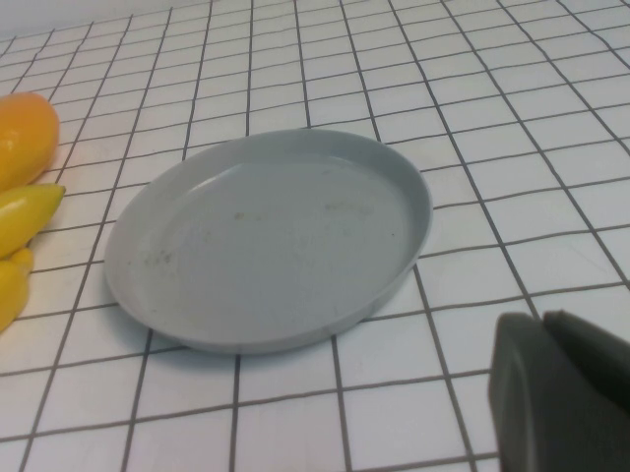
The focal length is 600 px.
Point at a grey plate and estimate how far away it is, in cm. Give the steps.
Pixel: (267, 241)
Endpoints: (107, 283), (430, 202)
Apparent size = sqrt((430 - 107)**2 + (283 - 202)**2) = 333 px
Physical size ~ 18.6 cm
Distance = focal length * physical size / apparent size = 600 * 18.6 / 333 = 33.5 cm
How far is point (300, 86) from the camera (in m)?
0.51
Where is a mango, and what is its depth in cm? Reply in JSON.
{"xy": [22, 138], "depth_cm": 42.2}
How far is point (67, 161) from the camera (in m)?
0.47
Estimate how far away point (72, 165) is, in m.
0.47
